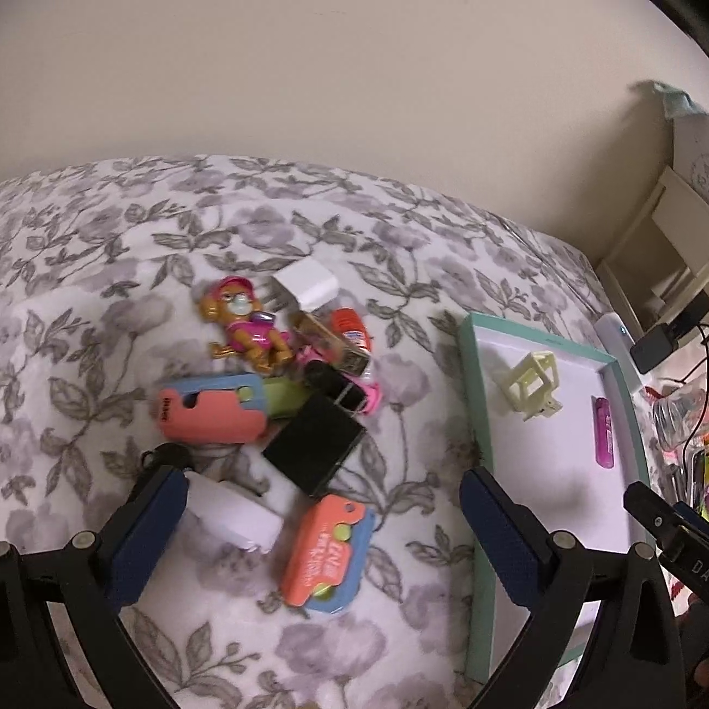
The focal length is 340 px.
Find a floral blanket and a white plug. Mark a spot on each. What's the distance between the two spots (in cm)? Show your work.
Floral blanket: at (50, 273), depth ~ 26.0 cm
White plug: at (306, 287), depth ~ 25.5 cm
Offset in the image plane ~ 28.1 cm
Depth offset = 26.0 - 25.5 = 0.5 cm
Straight-line distance = sqrt(offset in the image plane**2 + depth offset**2) = sqrt(28.1**2 + 0.5**2) = 28.1 cm
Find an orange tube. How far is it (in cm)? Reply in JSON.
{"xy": [353, 328], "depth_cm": 24.3}
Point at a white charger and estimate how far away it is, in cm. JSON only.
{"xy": [235, 516], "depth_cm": 14.8}
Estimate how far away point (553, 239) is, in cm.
45.0
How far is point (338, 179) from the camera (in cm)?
40.3
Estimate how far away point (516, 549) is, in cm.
6.9
